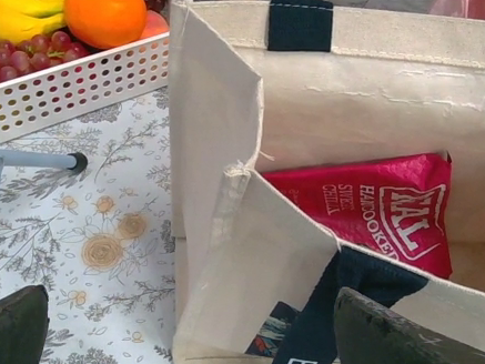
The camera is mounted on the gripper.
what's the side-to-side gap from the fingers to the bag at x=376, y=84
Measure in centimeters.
right: 11.7 cm
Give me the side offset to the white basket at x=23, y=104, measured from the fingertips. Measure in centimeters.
left: 17.6 cm
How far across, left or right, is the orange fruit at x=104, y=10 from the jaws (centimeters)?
left: 8.8 cm
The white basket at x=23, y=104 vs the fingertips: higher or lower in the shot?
higher
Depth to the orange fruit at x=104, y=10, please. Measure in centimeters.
approx. 47.6 cm
